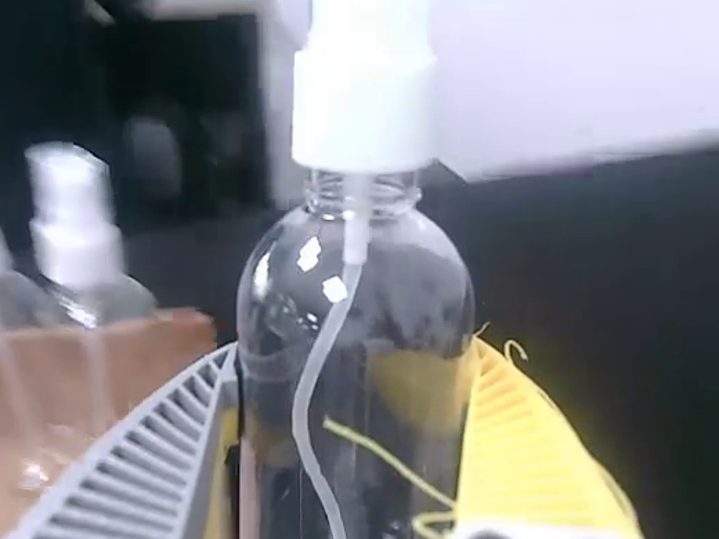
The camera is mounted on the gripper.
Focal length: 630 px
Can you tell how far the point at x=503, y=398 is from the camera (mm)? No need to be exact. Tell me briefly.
Roughly 108 millimetres.
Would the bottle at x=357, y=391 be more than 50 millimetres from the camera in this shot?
Yes.
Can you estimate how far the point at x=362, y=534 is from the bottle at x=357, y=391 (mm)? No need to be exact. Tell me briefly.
The distance is about 27 millimetres.
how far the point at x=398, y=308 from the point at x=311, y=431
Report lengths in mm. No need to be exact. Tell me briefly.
It comes to 26 millimetres.
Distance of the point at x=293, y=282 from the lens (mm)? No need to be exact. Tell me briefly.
It's about 106 millimetres away.
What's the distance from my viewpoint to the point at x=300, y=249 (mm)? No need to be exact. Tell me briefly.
About 107 millimetres from the camera.
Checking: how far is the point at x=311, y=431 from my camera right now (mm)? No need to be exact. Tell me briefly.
About 108 millimetres.
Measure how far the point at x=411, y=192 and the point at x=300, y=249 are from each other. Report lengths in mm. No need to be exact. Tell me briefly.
I'd say 22 millimetres.
